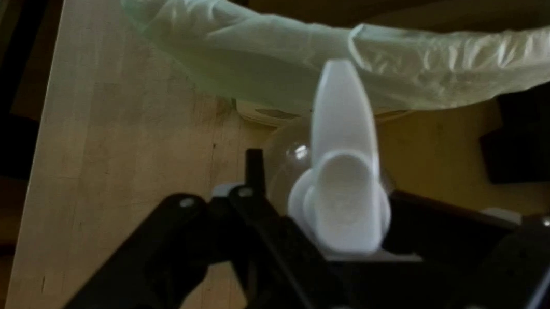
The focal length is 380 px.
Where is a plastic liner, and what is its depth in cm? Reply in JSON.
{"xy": [285, 44], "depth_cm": 14.7}
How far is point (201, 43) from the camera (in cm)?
15.2
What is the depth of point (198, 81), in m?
0.200
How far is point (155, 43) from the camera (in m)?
0.166
